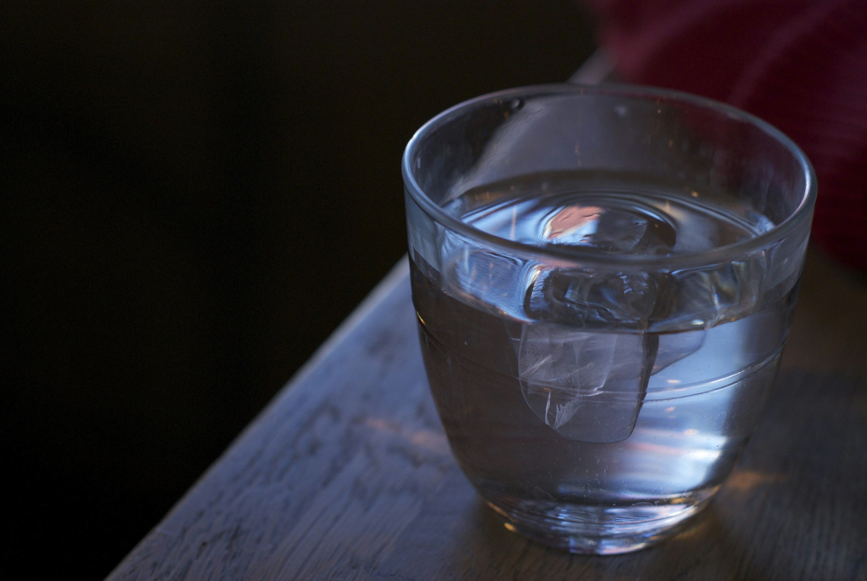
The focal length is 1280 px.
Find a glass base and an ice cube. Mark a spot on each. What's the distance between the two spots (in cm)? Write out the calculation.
Glass base: at (596, 530), depth ≈ 28.4 cm
Ice cube: at (586, 380), depth ≈ 25.6 cm
Offset across the image ≈ 3.6 cm
Depth offset = 28.4 − 25.6 = 2.8 cm
Straight-line distance = √(offset across the image² + depth offset²) = √(3.6² + 2.8²) = 4.6 cm
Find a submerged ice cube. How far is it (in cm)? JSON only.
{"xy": [596, 349], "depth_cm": 25.2}
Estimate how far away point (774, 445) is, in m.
0.329
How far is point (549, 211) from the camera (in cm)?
30.4
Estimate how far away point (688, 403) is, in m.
0.261
